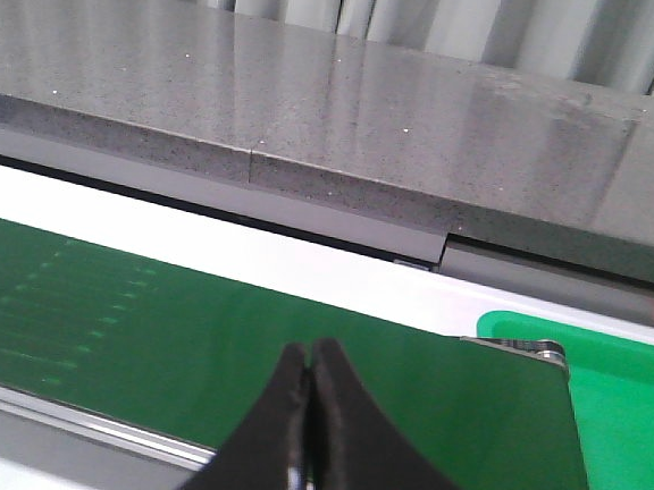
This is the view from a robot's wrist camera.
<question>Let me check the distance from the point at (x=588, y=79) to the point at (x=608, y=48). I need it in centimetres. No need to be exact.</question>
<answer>~6 cm</answer>
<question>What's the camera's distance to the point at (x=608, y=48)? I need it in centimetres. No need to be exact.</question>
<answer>~104 cm</answer>
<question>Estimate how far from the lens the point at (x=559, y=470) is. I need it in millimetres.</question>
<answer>~338 mm</answer>
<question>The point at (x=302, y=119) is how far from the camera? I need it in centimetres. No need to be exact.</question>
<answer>~68 cm</answer>
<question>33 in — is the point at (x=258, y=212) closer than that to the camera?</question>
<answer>yes</answer>
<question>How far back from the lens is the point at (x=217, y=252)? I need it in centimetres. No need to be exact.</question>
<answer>~58 cm</answer>
